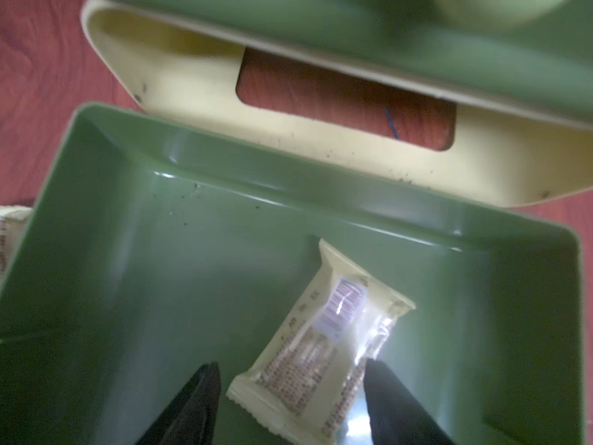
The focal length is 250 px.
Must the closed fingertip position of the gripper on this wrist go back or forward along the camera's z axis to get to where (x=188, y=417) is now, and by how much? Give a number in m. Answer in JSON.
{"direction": "back", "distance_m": 0.029}

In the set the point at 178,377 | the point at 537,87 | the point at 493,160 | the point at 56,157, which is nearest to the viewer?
the point at 537,87

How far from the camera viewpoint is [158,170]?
0.439ft

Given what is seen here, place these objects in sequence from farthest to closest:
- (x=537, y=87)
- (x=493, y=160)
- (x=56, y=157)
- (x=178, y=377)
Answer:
1. (x=493, y=160)
2. (x=178, y=377)
3. (x=56, y=157)
4. (x=537, y=87)

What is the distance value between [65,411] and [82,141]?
0.11 m

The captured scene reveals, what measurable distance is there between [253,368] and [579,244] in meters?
0.14

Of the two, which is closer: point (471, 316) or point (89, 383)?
point (89, 383)

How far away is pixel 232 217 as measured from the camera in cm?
13.2

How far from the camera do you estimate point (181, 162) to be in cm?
12.4

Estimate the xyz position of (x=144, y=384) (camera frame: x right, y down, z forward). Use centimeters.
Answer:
(-7.2, 7.1, 11.5)

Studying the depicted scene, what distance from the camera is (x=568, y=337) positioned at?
0.10m

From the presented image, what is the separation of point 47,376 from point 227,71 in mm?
158

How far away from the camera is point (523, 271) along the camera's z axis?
116 millimetres

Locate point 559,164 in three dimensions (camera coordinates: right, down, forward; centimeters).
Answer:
(12.8, -2.6, 12.1)

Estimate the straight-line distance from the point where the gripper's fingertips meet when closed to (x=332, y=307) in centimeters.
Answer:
3.4

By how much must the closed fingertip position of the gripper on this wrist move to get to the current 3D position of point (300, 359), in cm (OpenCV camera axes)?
(0.2, 0.9, 2.2)

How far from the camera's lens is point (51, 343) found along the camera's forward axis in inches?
3.87

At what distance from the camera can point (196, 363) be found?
0.12m

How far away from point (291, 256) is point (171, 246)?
0.06 metres

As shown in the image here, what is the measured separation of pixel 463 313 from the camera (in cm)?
13.0

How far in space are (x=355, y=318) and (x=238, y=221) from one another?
74 millimetres

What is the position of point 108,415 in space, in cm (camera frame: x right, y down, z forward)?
(-8.5, 8.2, 11.1)

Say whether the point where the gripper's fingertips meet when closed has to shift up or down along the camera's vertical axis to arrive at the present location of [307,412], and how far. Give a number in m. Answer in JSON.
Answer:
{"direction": "down", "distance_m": 0.031}

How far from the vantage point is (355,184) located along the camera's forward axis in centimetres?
10.4

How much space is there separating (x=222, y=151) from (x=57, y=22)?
14.7 centimetres

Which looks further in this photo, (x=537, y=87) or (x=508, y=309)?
(x=508, y=309)
